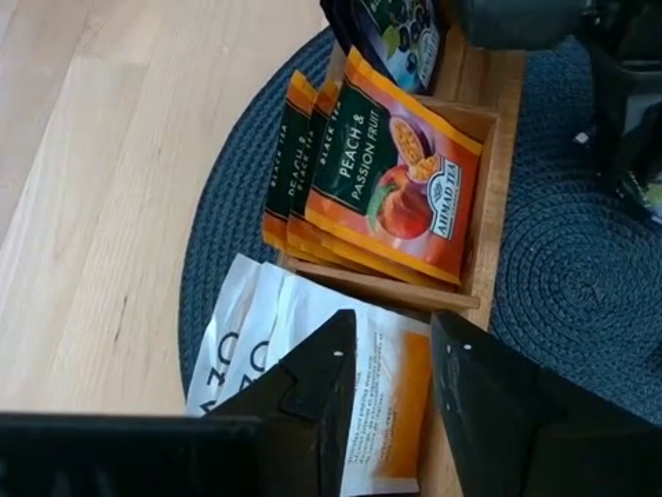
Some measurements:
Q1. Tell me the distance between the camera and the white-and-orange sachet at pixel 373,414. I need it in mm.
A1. Close to 156 mm.

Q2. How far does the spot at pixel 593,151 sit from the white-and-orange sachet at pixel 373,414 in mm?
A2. I'd say 170 mm.

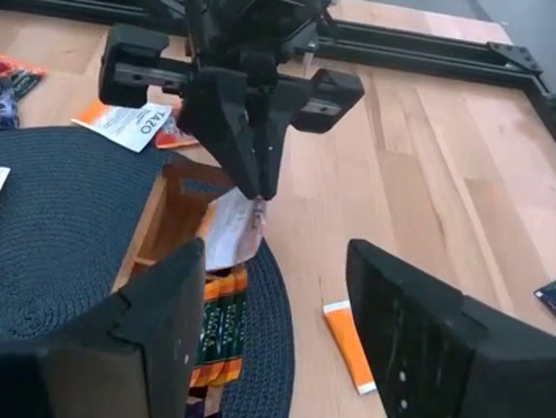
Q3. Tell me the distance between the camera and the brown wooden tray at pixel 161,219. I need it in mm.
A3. Close to 330 mm.

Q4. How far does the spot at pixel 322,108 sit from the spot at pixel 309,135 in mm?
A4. I'd say 138 mm.

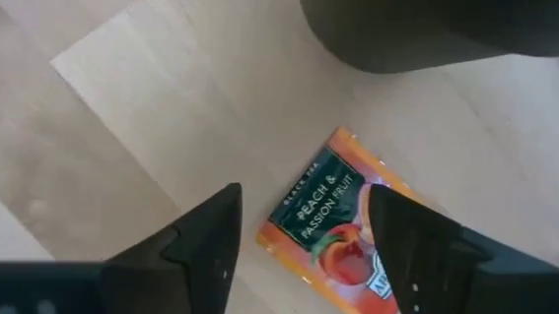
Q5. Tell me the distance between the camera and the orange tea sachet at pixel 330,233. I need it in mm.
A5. Close to 145 mm.

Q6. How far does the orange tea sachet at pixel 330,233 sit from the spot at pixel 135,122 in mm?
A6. I'd say 97 mm.

